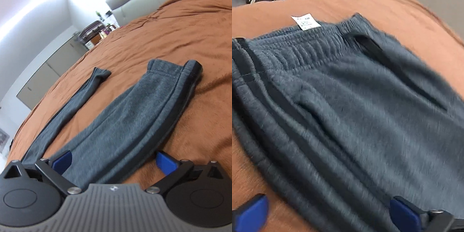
The image puts the pants at pixel 354,120 at a depth of 23.0 cm.
The z-distance from the camera to point 368,15 is 49.4 cm.
The distance from the camera to point 244,168 is 15.1 cm.
Point 350,145 appears at a camera distance of 19.7 cm.
Measured from the camera, the closer of point 313,55 and point 276,16 is point 313,55.
In this image, the depth of point 356,26 is roughly 33.1 cm.
